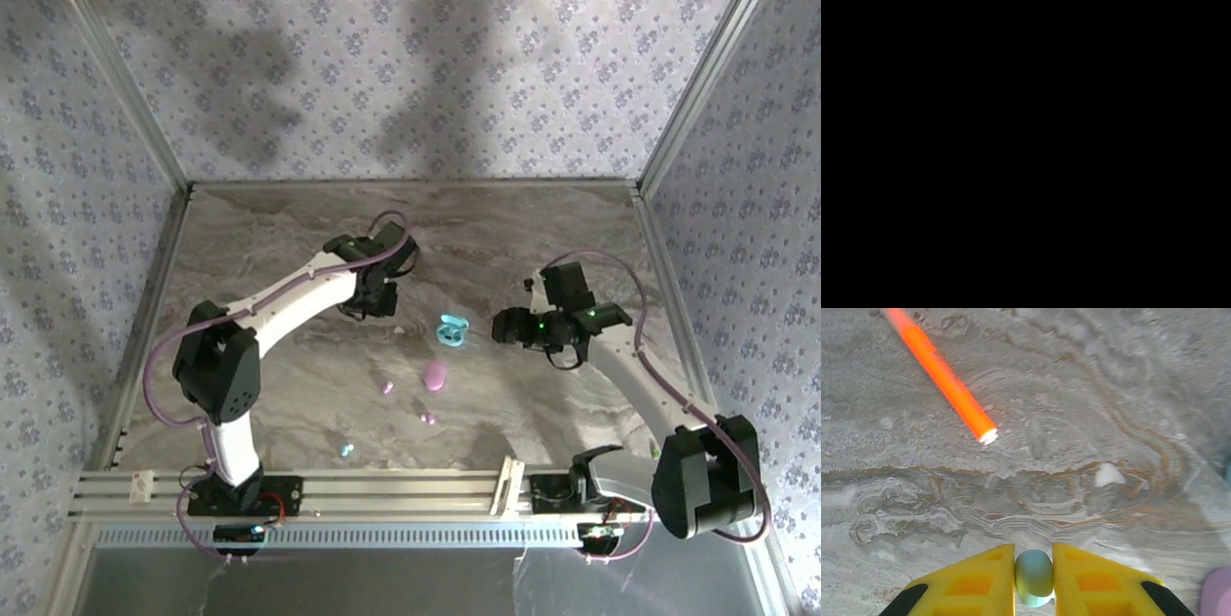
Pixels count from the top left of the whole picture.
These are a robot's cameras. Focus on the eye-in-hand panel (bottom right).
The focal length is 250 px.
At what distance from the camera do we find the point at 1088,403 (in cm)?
18.2

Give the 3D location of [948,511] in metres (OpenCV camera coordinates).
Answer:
(-0.066, 0.041, 0.207)

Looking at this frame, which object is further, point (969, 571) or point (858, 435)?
point (858, 435)

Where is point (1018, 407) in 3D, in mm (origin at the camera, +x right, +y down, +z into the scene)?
(-8, -41, 188)

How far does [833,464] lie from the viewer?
21.2 cm

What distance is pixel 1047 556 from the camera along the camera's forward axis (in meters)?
0.094

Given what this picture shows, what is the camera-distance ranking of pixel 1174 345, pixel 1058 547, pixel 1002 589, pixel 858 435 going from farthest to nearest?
pixel 858 435 → pixel 1174 345 → pixel 1058 547 → pixel 1002 589

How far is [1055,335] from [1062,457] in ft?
0.288

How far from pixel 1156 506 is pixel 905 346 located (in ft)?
0.742

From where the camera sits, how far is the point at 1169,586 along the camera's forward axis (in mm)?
195

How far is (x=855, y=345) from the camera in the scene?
0.641 ft

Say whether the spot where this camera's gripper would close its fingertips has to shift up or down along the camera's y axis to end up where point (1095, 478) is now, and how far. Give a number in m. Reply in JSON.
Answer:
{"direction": "up", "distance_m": 0.023}

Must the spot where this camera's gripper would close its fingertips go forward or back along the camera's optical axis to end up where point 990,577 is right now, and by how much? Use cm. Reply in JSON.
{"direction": "back", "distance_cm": 2.4}

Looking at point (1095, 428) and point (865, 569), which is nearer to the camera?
point (1095, 428)

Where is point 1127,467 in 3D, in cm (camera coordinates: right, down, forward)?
(7.3, 0.3, 18.6)

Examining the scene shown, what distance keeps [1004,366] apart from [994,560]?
5.84 inches

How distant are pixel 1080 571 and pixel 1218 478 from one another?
0.544ft

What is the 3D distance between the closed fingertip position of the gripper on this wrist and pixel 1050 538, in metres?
0.111

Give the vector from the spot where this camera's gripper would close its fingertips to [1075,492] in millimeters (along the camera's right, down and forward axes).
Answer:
(34, -13, 100)

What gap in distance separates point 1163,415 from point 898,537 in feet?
0.766

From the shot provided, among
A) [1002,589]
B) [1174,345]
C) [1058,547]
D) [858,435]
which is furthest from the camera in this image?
[858,435]

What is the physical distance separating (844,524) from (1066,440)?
20.6 cm

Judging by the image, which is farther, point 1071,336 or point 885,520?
point 885,520

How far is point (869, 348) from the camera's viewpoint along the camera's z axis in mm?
195

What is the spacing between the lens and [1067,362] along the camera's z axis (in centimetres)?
18.0

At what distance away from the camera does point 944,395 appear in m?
0.193

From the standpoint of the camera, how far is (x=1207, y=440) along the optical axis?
177 millimetres
